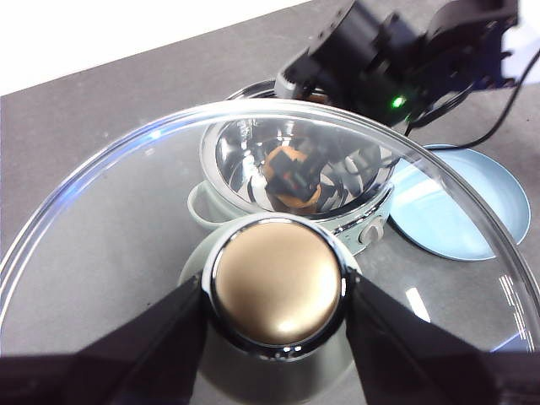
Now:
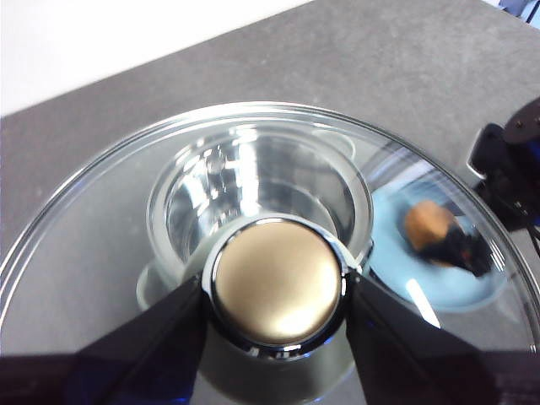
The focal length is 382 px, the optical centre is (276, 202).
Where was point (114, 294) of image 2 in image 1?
[164, 219]
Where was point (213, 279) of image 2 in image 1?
moved
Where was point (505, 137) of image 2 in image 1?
moved
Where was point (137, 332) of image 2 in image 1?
on the gripper
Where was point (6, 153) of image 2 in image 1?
[80, 101]
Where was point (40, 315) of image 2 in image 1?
[102, 230]
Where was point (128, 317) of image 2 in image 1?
[175, 238]
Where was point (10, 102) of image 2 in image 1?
[86, 58]
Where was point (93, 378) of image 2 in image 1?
on the gripper
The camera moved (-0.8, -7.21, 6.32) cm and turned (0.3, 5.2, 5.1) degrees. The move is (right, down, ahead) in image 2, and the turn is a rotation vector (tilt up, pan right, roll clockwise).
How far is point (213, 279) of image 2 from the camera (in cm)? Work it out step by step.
Same point in image 1: it moved, so can't triangulate
Depth by eye ≈ 11.0 cm
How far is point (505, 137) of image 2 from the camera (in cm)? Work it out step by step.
Same point in image 1: it moved, so can't triangulate
Depth by eye ≈ 34.0 cm
